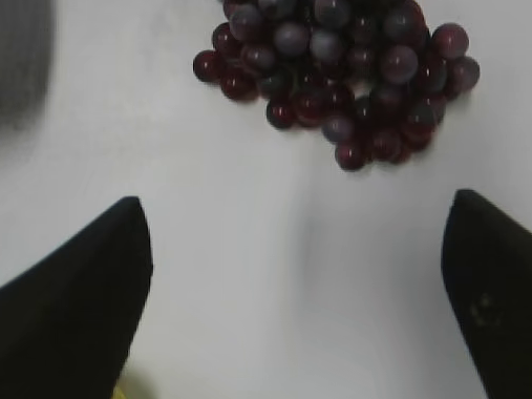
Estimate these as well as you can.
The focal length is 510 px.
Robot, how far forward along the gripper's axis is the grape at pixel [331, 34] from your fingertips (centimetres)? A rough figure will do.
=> 14
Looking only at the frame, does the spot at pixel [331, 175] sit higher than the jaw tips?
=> yes
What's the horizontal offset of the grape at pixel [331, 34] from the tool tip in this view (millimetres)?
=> right by 16
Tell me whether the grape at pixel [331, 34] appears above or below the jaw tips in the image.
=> above
